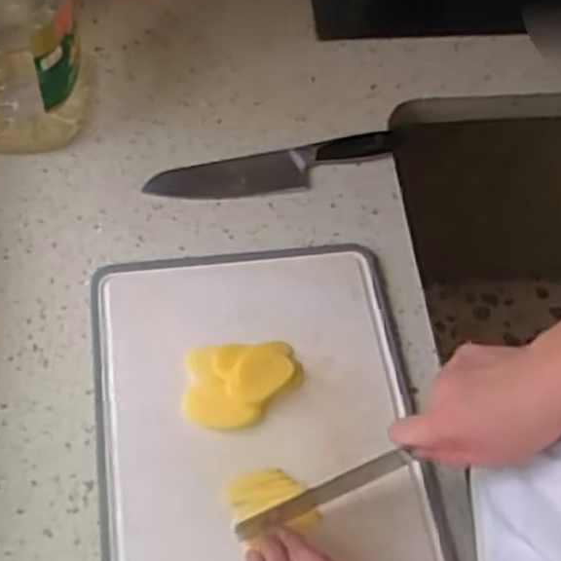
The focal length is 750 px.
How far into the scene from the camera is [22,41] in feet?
2.142

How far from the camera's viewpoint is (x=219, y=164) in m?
0.830

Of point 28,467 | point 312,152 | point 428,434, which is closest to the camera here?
point 428,434

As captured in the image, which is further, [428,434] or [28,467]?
[28,467]

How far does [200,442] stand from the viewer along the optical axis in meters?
0.693

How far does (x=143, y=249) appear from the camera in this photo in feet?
2.527

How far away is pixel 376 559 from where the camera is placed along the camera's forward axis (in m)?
0.675

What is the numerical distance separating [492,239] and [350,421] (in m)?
0.962

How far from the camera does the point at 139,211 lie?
2.582 ft

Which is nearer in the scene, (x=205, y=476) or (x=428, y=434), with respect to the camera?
(x=428, y=434)

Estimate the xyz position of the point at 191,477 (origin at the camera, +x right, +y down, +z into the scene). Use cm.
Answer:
(-8.0, 16.9, 67.7)

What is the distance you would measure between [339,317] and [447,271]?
0.939 m

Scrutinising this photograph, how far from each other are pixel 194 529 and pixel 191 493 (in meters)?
0.028

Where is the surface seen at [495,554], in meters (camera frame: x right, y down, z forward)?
(0.158, 0.204, 0.632)

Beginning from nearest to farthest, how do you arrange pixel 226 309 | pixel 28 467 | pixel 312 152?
pixel 28 467 → pixel 226 309 → pixel 312 152

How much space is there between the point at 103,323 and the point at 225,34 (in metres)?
0.401

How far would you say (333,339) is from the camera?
74.8 cm

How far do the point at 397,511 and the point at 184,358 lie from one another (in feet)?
0.736

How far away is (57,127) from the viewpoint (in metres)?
0.810

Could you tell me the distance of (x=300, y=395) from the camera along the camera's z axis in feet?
2.382

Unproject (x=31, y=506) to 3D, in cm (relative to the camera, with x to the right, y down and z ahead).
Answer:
(-21.6, 19.5, 65.7)

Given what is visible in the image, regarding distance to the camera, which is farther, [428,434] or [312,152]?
[312,152]

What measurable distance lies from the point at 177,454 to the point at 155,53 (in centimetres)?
47.7
